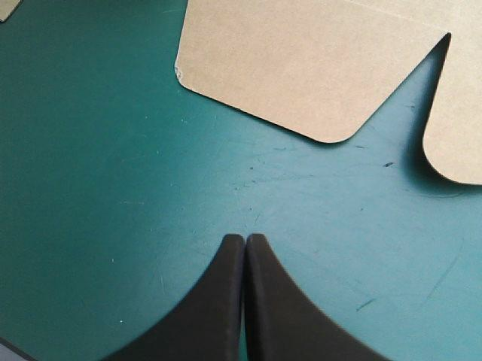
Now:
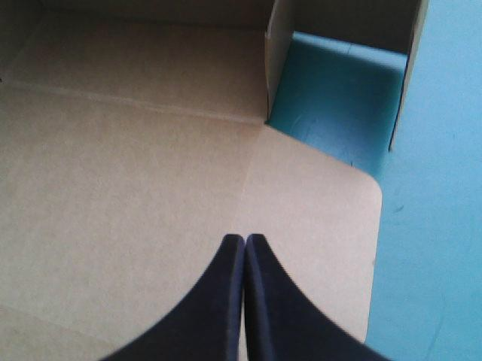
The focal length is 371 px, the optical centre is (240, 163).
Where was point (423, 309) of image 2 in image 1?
[435, 250]
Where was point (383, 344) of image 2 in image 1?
[383, 277]
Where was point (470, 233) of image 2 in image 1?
out of view
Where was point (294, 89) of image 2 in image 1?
out of view
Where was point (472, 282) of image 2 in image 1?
out of view
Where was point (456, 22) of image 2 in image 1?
out of view
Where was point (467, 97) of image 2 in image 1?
out of view
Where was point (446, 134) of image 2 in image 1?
out of view
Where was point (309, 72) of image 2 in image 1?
out of view
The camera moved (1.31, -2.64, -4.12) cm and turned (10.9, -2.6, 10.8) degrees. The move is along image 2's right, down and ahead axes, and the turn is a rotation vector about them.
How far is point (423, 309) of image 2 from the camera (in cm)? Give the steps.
Match in image 1: (435, 250)
Lens distortion: small
With the camera's turn undone = (435, 250) rotated by (-10.9, 2.6, -10.8) degrees = (490, 288)
Disparity in x = 490 - 423 = 67 px
Pixels from centre = 490 - 240 = 250 px
Depth = (focal length × move right - pixels from centre × move ahead) / disparity = (371 × 1.31 - 250 × (-4.12)) / 67 = (486.01 - (-1030)) / 67 = 1516.01 / 67 = 22.6 cm
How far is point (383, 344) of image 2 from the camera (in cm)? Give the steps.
Match in image 1: (383, 277)
Lens distortion: small
With the camera's turn undone = (383, 277) rotated by (-10.9, 2.6, -10.8) degrees = (442, 328)
Disparity in x = 442 - 383 = 59 px
Pixels from centre = 442 - 240 = 202 px
Depth = (focal length × move right - pixels from centre × move ahead) / disparity = (371 × 1.31 - 202 × (-4.12)) / 59 = (486.01 - (-832.24)) / 59 = 1318.25 / 59 = 22.3 cm
